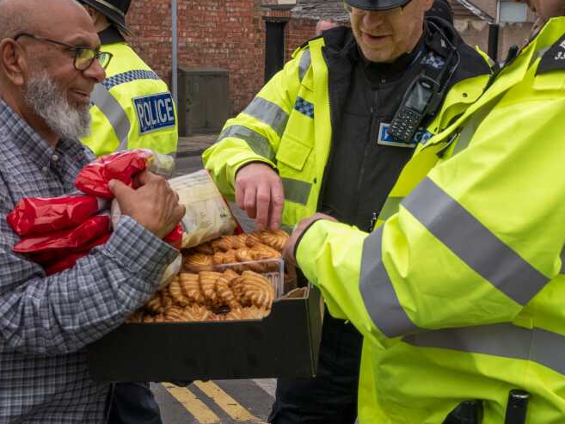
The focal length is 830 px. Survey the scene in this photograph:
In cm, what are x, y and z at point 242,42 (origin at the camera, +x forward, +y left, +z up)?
(1928, 92, 395)

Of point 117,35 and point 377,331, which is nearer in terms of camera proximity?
point 377,331

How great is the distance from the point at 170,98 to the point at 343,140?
1028 mm

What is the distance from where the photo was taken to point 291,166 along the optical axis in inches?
113

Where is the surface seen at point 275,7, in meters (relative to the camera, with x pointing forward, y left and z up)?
(23.98, 0.20, 5.95)

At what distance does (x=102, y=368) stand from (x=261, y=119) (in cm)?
127

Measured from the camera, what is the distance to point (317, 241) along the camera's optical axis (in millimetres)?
1876

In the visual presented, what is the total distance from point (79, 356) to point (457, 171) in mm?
1114

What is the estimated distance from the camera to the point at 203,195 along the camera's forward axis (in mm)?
2266

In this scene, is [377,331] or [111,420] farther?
[111,420]

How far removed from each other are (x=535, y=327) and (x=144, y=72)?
2229 mm

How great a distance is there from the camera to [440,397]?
6.12 feet

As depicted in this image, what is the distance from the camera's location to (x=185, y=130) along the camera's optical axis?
18.2 metres

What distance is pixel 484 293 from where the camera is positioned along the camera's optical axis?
1.56 meters

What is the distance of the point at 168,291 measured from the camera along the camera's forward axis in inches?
80.9

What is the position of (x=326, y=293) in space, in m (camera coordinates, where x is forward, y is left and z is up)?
(1.82, -0.10, -0.18)

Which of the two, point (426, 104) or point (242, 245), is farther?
point (426, 104)

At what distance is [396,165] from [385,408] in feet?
3.15

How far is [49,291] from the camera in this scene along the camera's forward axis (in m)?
1.93

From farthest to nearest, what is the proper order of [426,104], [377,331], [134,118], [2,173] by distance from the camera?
[134,118] → [426,104] → [2,173] → [377,331]

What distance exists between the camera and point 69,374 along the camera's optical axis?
2.11m

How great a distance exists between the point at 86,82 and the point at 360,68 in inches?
41.0

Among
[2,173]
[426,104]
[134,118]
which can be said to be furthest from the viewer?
[134,118]
